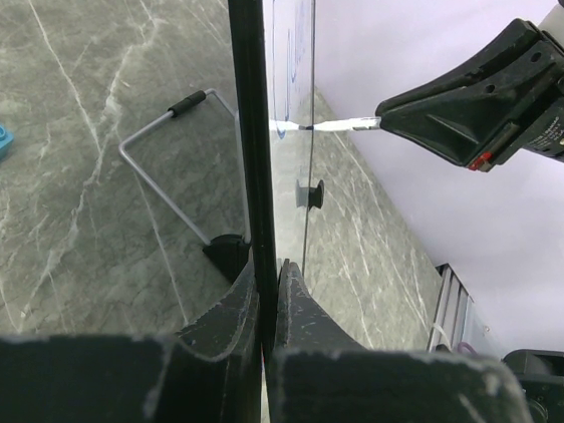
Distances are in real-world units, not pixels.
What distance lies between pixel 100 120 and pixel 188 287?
0.479ft

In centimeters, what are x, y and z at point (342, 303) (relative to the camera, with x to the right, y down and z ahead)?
(6.7, 10.1, 42.8)

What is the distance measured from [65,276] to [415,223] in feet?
1.877

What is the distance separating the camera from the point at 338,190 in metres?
0.529

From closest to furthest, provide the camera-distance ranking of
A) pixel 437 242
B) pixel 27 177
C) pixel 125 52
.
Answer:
pixel 27 177 → pixel 125 52 → pixel 437 242

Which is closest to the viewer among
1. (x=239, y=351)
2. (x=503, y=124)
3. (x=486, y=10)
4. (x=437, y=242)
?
(x=239, y=351)

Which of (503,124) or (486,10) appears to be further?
(486,10)

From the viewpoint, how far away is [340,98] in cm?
64.6

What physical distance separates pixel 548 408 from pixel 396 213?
0.339m

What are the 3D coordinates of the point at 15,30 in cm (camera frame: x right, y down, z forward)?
(-19.3, -13.1, 29.1)

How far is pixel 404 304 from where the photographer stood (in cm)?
52.6

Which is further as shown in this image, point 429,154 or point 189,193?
point 429,154

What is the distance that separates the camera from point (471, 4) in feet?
1.708

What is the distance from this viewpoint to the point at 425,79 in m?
0.581

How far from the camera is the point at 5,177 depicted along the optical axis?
243mm

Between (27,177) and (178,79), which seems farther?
(178,79)

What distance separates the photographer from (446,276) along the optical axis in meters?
0.671

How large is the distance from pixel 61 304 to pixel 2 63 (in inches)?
6.75

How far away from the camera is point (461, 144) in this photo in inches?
12.22

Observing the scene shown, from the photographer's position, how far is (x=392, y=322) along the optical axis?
48.6 centimetres

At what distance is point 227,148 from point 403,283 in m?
0.319

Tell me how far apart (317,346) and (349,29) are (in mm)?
611

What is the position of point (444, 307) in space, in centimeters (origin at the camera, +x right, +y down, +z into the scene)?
(25.7, 15.2, 61.0)
